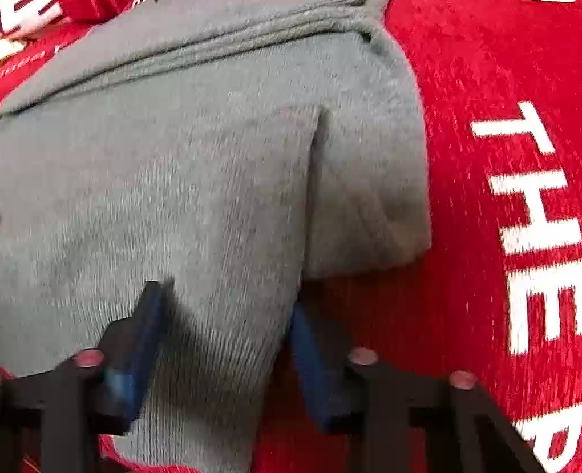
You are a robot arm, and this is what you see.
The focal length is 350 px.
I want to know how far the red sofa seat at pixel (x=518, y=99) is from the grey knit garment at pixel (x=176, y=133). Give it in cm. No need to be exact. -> About 18 cm apart.
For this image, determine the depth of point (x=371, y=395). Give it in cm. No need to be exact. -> Approximately 7 cm.
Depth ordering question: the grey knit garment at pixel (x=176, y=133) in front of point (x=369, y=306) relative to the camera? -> no
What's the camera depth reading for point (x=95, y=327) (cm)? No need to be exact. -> Close to 12 cm.
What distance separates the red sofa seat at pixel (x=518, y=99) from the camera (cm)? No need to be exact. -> Close to 14 cm.
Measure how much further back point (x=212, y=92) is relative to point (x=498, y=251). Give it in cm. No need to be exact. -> Something like 7 cm.
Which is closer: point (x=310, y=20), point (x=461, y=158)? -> Point (x=461, y=158), I think.
